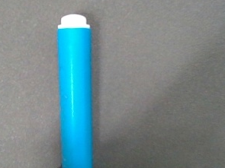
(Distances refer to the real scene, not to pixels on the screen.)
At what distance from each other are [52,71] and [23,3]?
36 mm

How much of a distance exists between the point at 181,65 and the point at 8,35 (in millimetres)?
87

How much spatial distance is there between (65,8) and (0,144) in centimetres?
7.8

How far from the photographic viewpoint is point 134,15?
146mm

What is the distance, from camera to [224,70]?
150 millimetres

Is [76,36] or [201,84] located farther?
[201,84]

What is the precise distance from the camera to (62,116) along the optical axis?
0.454 ft

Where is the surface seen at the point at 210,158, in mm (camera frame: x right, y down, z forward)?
(51, 39, 155)

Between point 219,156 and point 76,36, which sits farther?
point 219,156

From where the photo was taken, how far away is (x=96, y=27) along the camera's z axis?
146 millimetres

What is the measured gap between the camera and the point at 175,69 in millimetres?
149

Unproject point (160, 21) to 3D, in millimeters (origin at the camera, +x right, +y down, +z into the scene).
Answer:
(23, -30, 146)

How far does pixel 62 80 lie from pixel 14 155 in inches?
2.01

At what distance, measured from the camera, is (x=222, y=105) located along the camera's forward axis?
5.99 inches

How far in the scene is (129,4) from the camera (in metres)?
0.145

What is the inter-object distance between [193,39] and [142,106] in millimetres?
41

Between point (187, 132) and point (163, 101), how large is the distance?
0.020m

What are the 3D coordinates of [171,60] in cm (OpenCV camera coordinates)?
(2.9, -1.2, 14.9)

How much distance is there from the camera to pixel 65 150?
0.460ft

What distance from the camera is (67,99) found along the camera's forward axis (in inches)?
5.31

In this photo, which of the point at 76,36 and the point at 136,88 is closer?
the point at 76,36
